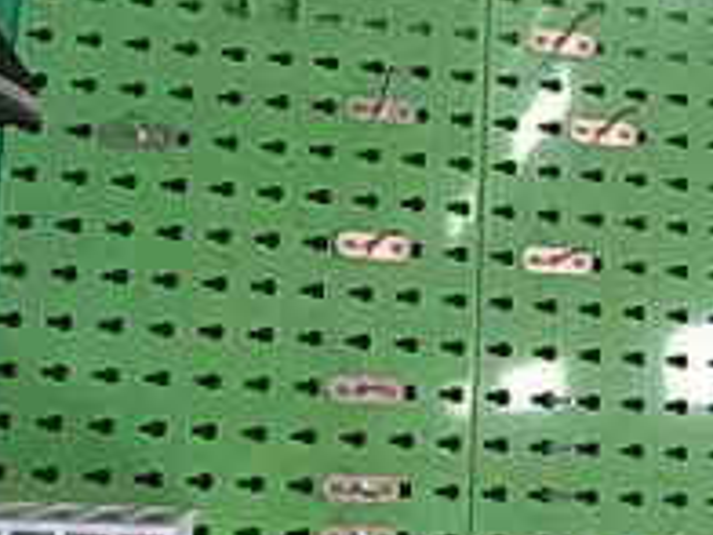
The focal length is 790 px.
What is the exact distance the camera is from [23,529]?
0.602 metres

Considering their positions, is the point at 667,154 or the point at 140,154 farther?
the point at 667,154

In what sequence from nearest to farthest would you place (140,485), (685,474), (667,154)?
(140,485)
(685,474)
(667,154)

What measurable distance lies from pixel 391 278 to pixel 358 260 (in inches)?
1.54

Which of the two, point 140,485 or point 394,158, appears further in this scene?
point 394,158

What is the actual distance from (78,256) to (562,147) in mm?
524

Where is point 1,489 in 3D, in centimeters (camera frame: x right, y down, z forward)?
(-34.2, 21.5, 75.0)

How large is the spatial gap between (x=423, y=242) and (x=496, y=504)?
11.15 inches

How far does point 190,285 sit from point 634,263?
476 millimetres

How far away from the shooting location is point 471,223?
844mm

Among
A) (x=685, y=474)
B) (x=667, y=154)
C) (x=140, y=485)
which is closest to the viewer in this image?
(x=140, y=485)

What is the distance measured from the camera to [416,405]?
0.800 m

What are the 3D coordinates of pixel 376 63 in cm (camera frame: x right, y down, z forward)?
(2.2, -21.8, 87.0)

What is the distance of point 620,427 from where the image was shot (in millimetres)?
814

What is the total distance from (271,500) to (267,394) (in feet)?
0.345

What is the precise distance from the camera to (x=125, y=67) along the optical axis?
843 millimetres

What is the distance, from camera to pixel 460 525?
78.0cm

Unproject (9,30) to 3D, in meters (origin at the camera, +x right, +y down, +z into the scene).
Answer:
(-0.350, -0.237, 0.823)

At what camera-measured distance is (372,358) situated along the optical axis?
80.6 centimetres

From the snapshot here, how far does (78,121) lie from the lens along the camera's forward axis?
827 millimetres

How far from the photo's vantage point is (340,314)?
812mm

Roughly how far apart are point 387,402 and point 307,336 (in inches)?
4.26

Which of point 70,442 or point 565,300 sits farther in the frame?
point 565,300
